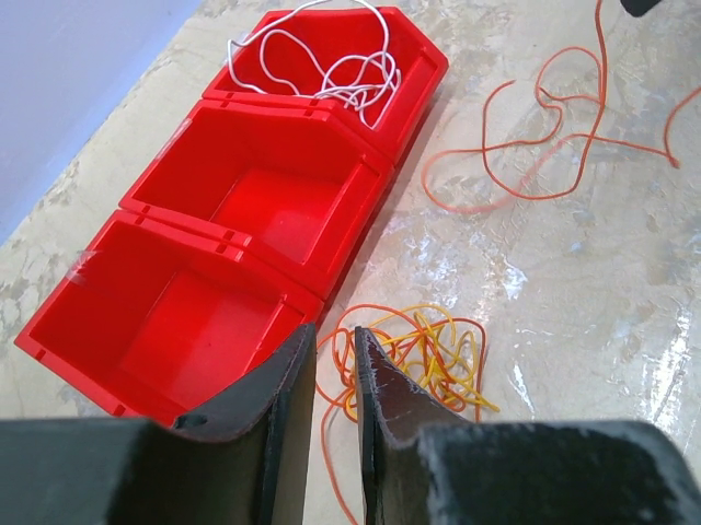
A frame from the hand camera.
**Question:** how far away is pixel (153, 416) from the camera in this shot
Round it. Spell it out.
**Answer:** nine inches

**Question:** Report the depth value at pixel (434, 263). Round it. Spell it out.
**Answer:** twelve inches

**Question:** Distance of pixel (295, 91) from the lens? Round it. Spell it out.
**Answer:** seventeen inches

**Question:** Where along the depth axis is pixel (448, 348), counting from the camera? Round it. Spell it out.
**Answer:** eleven inches

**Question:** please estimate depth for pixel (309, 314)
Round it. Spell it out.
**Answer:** eleven inches

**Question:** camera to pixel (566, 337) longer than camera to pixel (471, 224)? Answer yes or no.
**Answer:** no

